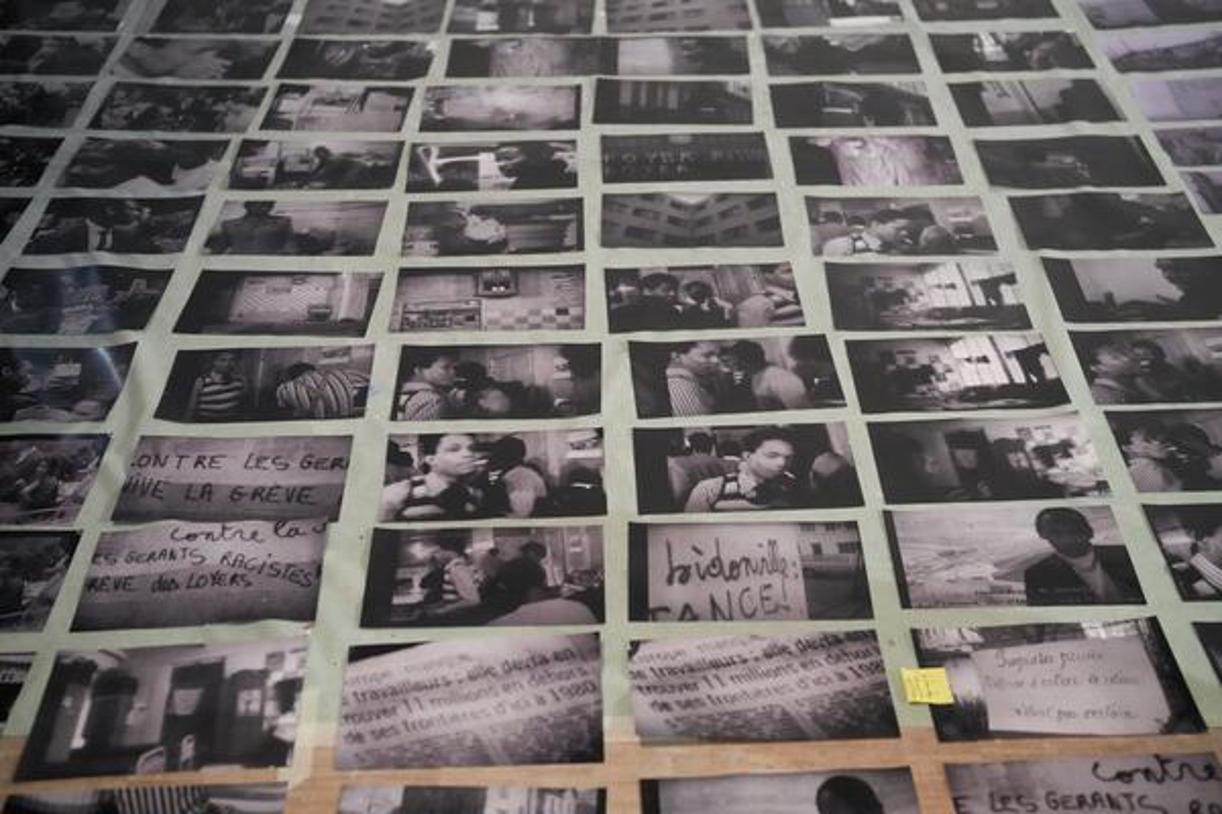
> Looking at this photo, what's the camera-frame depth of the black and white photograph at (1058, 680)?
79.6 cm
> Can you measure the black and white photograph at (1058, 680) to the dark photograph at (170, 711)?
48.8 cm
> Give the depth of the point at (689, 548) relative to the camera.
84.6 cm
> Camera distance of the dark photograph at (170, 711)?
79.1 cm
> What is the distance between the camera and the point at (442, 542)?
85.1 cm
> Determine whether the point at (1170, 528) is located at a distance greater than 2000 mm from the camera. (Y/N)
N
